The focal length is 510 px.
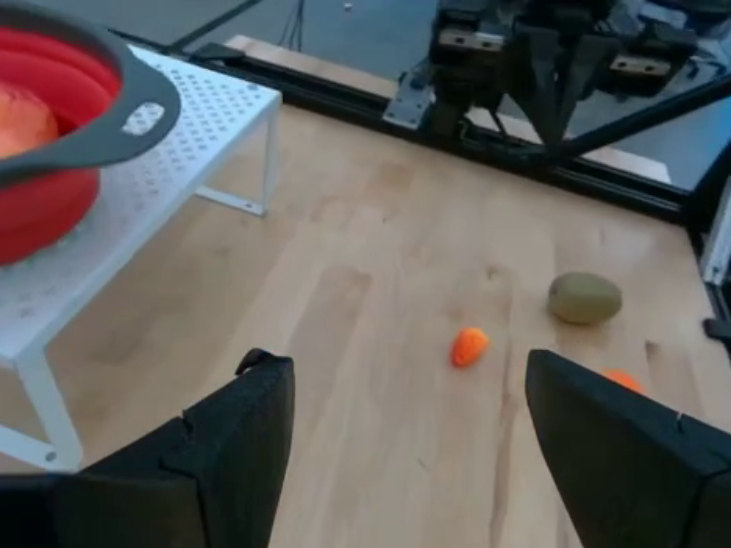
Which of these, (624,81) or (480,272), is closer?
(624,81)

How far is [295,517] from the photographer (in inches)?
13.03

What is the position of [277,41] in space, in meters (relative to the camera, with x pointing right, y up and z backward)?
(-0.522, 1.376, -2.989)

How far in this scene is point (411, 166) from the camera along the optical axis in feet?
2.20

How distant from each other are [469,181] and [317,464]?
0.44 metres

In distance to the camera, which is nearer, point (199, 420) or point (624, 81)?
point (199, 420)

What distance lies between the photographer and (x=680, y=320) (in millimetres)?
548

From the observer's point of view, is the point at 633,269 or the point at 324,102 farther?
the point at 324,102

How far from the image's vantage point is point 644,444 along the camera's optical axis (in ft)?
0.22

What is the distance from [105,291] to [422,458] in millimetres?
300

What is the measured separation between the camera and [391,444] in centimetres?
38.2

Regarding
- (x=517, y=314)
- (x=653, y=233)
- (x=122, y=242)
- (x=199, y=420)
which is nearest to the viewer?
(x=199, y=420)

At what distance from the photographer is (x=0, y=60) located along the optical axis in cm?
30.9

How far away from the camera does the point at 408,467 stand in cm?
37.1

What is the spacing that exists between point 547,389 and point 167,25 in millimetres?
3350

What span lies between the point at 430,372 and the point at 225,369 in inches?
6.75

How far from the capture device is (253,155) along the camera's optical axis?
2.030 feet

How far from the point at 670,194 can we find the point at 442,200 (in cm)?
35.2

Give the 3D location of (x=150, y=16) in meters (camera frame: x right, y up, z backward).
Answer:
(-1.249, 1.499, -2.923)

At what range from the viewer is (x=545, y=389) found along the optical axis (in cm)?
9.6

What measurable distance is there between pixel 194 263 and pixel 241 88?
0.17m

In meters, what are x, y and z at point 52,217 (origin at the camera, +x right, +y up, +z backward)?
(-0.159, 0.029, -0.255)

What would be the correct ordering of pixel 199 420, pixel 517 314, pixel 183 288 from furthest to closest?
pixel 517 314
pixel 183 288
pixel 199 420
